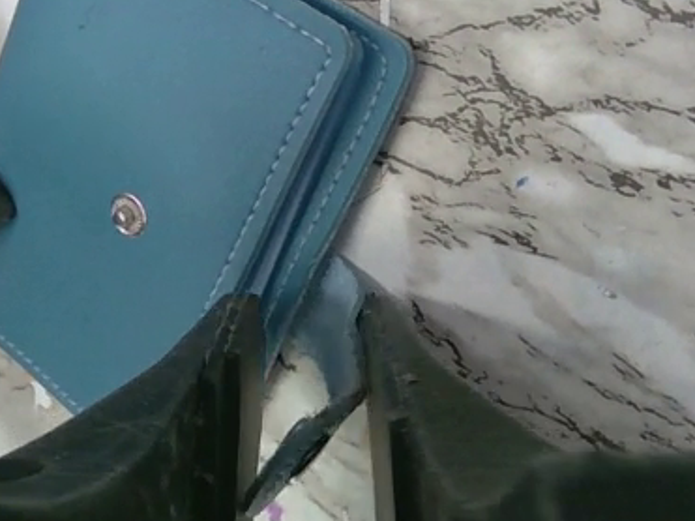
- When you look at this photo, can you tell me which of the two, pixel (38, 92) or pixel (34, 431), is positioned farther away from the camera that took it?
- Pixel (34, 431).
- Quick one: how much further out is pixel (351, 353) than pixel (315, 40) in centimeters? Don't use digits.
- Three centimetres.
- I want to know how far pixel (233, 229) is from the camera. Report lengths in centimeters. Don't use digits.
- Fifteen centimetres.
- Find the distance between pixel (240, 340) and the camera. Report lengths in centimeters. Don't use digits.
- Twelve centimetres.
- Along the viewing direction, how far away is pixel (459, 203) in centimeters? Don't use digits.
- Fourteen centimetres.
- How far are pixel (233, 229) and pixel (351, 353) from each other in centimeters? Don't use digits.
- Three centimetres.
